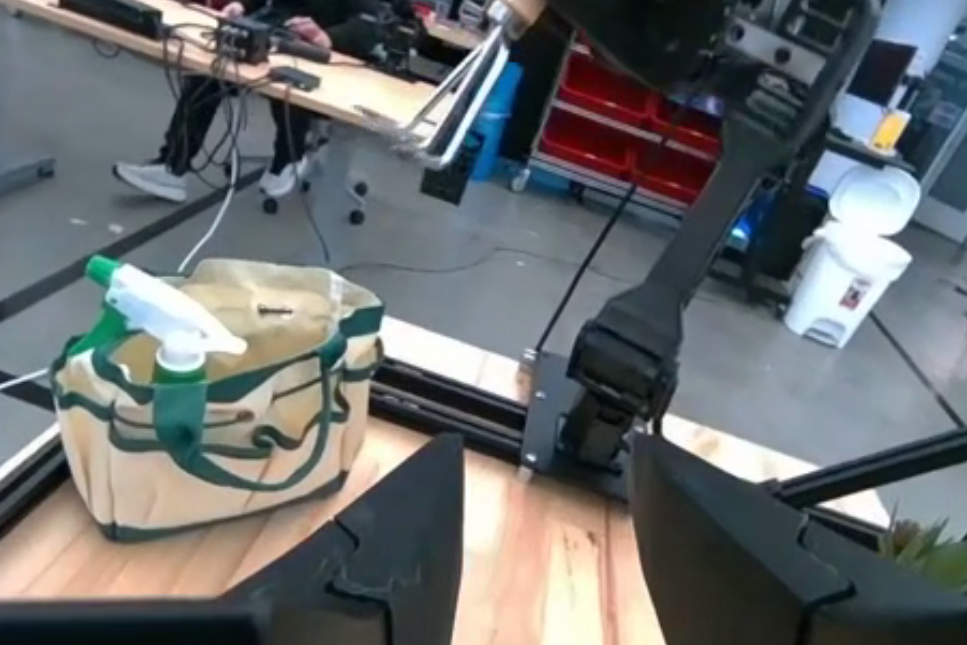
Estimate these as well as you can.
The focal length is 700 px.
[request] Distance, please: fingertips to the green-and-white spray bottle. Use a full sentence.
[reply] The distance separating the green-and-white spray bottle from the fingertips is 13.6in.
